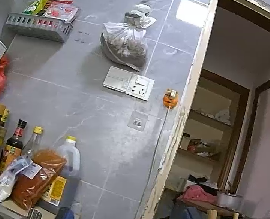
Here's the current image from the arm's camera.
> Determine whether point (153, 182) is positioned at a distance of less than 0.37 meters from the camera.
No
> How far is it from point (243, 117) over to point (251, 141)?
Between point (243, 117) and point (251, 141), the distance is 0.32 meters.
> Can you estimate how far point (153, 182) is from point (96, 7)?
The direct distance between point (96, 7) and point (153, 182) works out to 0.75 meters.
